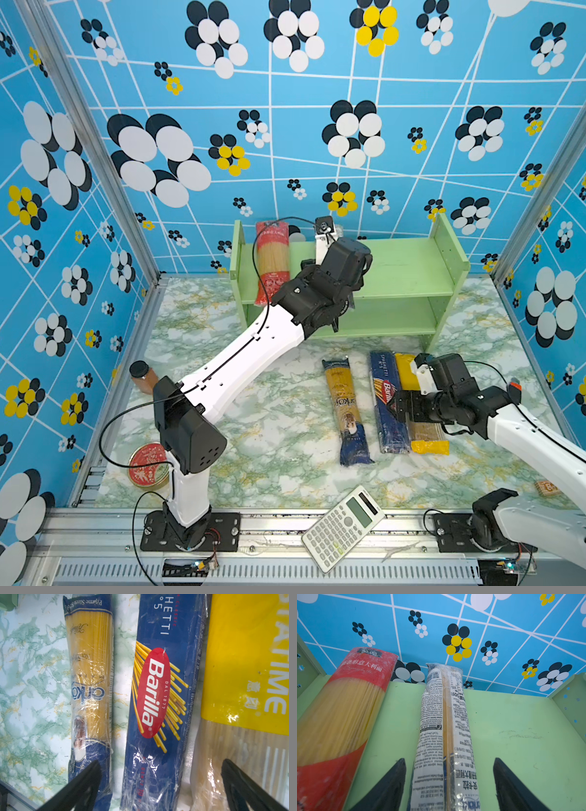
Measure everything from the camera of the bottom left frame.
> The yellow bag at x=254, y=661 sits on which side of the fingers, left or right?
right
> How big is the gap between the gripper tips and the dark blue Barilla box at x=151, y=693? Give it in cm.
approx. 6 cm
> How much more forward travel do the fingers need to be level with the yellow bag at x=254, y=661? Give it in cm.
approx. 4 cm
